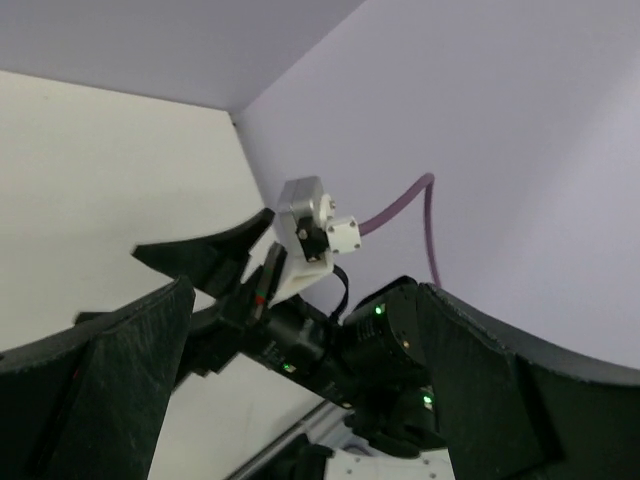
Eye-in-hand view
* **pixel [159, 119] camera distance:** 78.0 cm
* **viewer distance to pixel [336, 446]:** 80.4 cm
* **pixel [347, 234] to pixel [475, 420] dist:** 16.6 cm
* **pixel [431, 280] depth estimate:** 76.4 cm
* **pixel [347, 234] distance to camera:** 25.0 cm
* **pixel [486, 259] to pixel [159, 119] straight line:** 68.5 cm
